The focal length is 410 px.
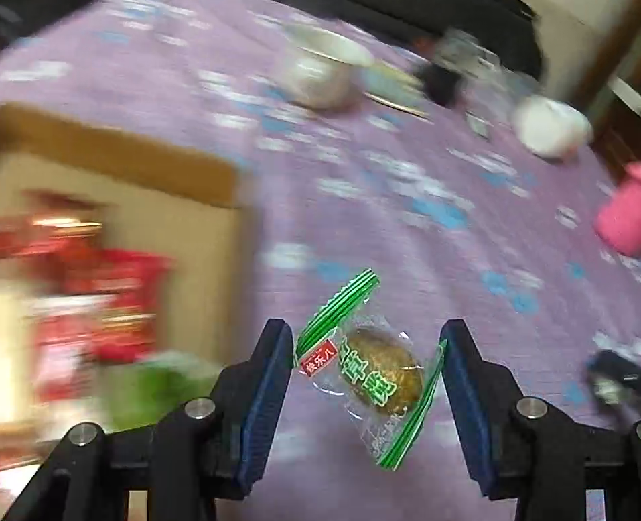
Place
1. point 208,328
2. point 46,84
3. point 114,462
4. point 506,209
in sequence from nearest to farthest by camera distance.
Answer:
1. point 114,462
2. point 208,328
3. point 46,84
4. point 506,209

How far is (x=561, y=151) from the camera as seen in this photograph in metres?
0.52

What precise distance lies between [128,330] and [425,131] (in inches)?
15.84

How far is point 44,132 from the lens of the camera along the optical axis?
0.23 meters

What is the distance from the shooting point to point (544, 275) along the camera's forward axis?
35.8 cm

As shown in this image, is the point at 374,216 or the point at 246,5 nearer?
the point at 374,216

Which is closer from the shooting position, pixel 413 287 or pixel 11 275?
pixel 11 275

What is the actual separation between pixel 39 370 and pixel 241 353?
4.22 inches

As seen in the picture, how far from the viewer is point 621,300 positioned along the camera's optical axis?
1.232ft

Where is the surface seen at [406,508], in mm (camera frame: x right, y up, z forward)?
(41, -131, 186)

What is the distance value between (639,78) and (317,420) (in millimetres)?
1606

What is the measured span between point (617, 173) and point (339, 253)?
4.197 feet

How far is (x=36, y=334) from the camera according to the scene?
156 mm

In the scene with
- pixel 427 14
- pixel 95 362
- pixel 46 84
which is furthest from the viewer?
pixel 427 14

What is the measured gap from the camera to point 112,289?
19.0 centimetres

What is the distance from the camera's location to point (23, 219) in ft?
0.67

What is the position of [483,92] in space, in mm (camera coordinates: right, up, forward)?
(242, 250, 547)

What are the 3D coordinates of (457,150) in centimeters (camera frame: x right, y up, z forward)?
(16.2, 13.0, 46.0)

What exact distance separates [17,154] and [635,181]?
0.64m

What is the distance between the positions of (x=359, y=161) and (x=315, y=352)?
26.1 centimetres

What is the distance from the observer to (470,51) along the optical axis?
0.99m

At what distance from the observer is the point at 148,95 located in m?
0.32

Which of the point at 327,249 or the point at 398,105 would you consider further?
the point at 398,105
